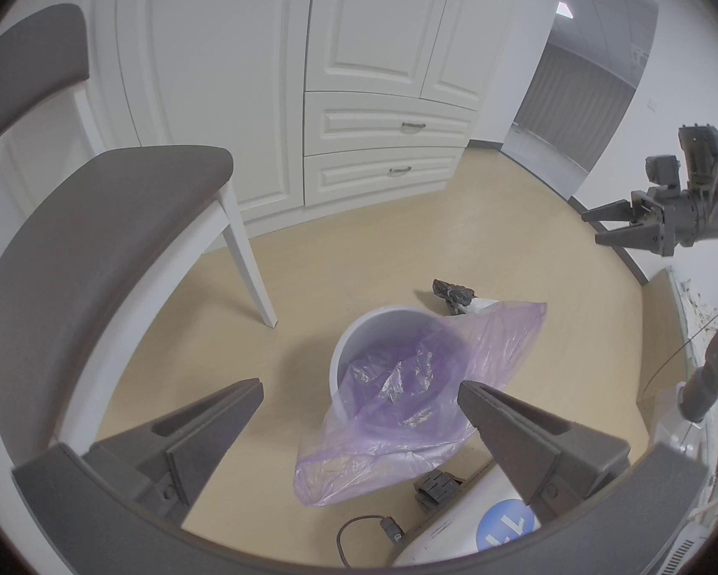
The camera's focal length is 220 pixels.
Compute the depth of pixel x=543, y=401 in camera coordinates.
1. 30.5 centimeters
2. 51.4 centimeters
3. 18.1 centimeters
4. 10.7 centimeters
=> 2
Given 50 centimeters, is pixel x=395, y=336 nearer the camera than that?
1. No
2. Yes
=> 2
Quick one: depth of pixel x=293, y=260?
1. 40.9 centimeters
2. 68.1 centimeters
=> 2
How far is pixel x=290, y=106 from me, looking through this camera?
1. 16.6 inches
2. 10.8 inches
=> 1
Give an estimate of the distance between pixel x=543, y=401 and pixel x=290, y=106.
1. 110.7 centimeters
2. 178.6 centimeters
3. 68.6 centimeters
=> 1
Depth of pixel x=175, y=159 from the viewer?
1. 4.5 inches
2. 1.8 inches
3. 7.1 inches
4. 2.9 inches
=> 3
